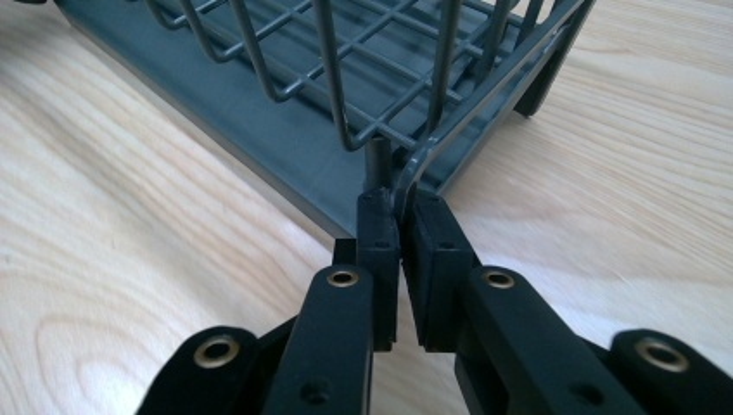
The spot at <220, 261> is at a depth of 0.13 m.
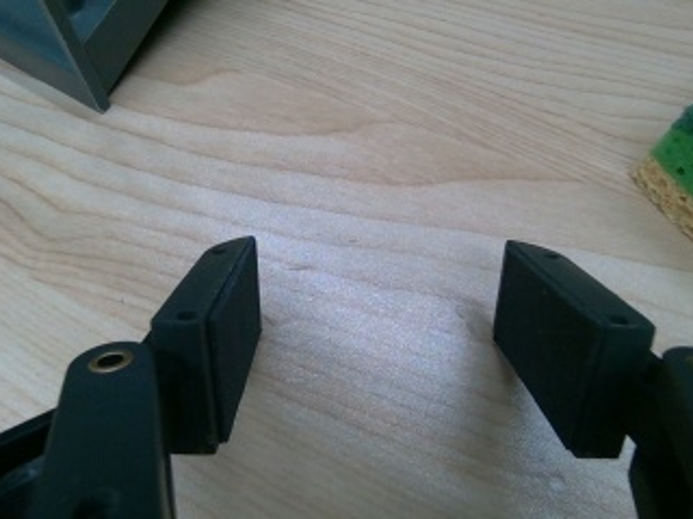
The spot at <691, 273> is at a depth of 0.12 m.
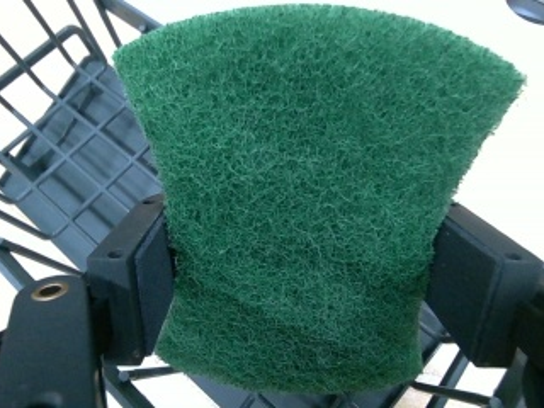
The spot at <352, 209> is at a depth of 0.07 m.
